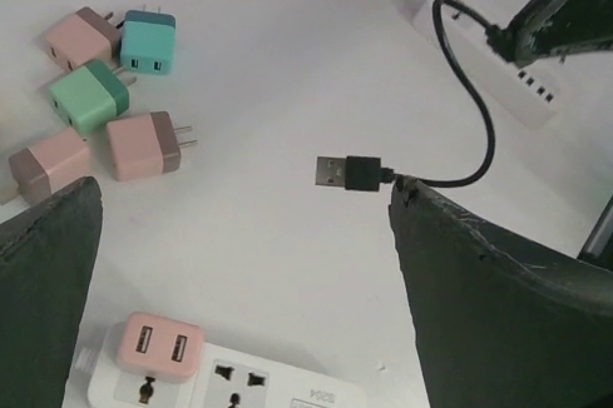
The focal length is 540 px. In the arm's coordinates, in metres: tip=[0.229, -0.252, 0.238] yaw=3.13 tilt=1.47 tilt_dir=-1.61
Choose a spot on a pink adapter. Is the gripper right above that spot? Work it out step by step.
Pink adapter: at (161, 344)
Spot straight below the gripper: (185, 321)
Offset right in the image ≈ -0.012 m
Offset up in the image ≈ -0.012 m
Image right, in the arm's axes = (cos(yaw), sin(yaw)) = (cos(3.13), sin(3.13)) = (-1.000, 0.012)
Image up, in the arm's axes = (-sin(yaw), cos(yaw)) = (-0.012, -1.000)
Move = offset right × image right + offset up × image up = -0.012 × (-1.000, 0.012) + (-0.012) × (-0.012, -1.000) = (0.012, 0.012) m
New position = tip + move = (0.229, -0.252) + (0.012, 0.012) = (0.241, -0.240) m
Distance to move = √(0.012² + 0.012²) = 0.017 m
Lined up (within 0.02 m)? 0.017 < 0.02, so yes
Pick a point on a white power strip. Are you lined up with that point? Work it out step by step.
White power strip: at (246, 388)
Spot straight below the gripper: (185, 321)
Offset right in the image ≈ 0.041 m
Offset up in the image ≈ -0.025 m
Image right, in the arm's axes = (cos(yaw), sin(yaw)) = (cos(3.13), sin(3.13)) = (-1.000, 0.012)
Image up, in the arm's axes = (-sin(yaw), cos(yaw)) = (-0.012, -1.000)
Move = offset right × image right + offset up × image up = 0.041 × (-1.000, 0.012) + (-0.025) × (-0.012, -1.000) = (-0.041, 0.025) m
New position = tip + move = (0.229, -0.252) + (-0.041, 0.025) = (0.188, -0.227) m
Distance to move = √((-0.041)² + 0.025²) = 0.048 m
Lined up (within 0.02 m)? 0.048 ≥ 0.02, so no
